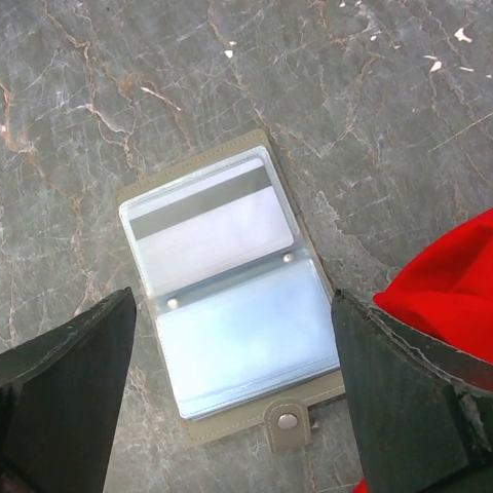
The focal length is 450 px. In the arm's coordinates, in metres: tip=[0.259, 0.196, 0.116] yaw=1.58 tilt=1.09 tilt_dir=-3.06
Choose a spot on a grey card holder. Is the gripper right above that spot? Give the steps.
Grey card holder: pixel (228, 266)
Going straight down, the gripper lands at: (257, 313)
Error right in the picture ≈ -0.016 m
Error up in the picture ≈ 0.026 m
Picture right, in the arm's axes = (cos(yaw), sin(yaw)) = (cos(1.58), sin(1.58)) = (-0.009, 1.000)
Picture up, in the arm's axes = (-sin(yaw), cos(yaw)) = (-1.000, -0.009)
Move = error right × picture right + error up × picture up = -0.016 × (-0.009, 1.000) + 0.026 × (-1.000, -0.009) = (-0.026, -0.016) m
Goal = tip + move = (0.259, 0.196) + (-0.026, -0.016) = (0.233, 0.180) m
Length of the move = √((-0.026)² + (-0.016)²) = 0.031 m
Lined up (within 0.02 m)? 0.031 ≥ 0.02, so no
